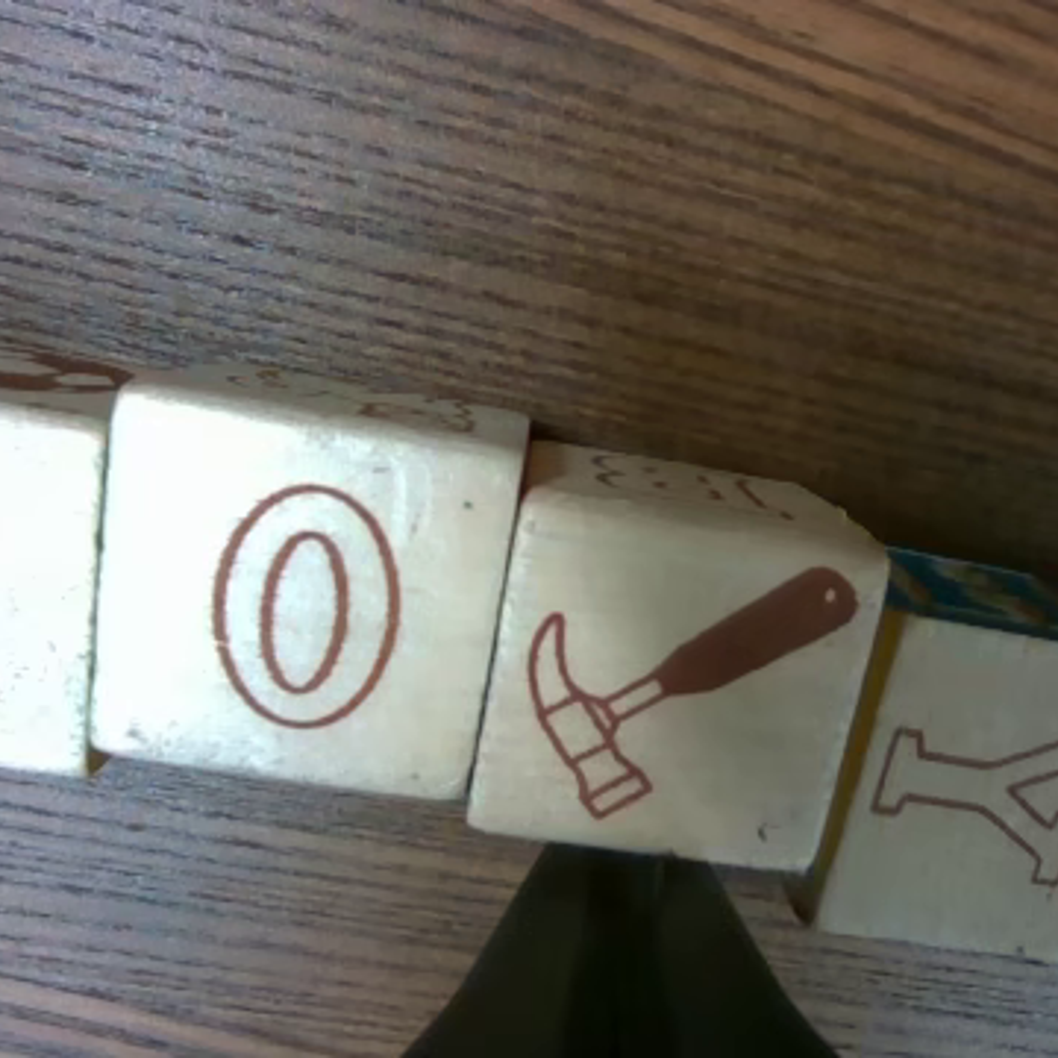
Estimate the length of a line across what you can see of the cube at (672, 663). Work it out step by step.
Real size ≈ 3.0 cm
Opposite edges: (500, 632), (856, 697)
Apparent size = √((856 − 500)² + (697 − 632)²) = 362 px
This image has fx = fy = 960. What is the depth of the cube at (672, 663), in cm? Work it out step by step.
Depth = focal length × real size ÷ apparent size = 960 × 3.0 ÷ 362 = 8.0 cm
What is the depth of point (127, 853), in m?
0.111
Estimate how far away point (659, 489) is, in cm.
8.6
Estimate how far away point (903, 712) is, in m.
0.081
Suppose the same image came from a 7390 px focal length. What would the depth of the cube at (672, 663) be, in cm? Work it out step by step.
Depth = focal length × real size ÷ apparent size = 7390 × 3.0 ÷ 362 = 61.2 cm
